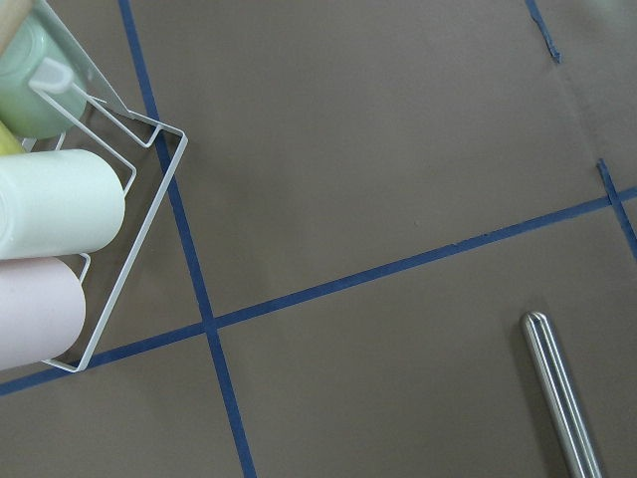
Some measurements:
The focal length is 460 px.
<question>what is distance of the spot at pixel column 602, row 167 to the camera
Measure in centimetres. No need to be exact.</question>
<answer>45 cm</answer>
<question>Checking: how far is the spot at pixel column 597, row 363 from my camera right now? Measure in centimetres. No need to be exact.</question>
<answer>42 cm</answer>
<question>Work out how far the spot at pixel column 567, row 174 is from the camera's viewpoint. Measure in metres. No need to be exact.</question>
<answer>0.45 m</answer>
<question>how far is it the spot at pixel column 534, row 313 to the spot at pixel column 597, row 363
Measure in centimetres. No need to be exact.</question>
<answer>8 cm</answer>
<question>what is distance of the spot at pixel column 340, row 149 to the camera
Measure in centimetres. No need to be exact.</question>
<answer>44 cm</answer>
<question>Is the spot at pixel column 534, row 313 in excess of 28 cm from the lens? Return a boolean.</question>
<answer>true</answer>
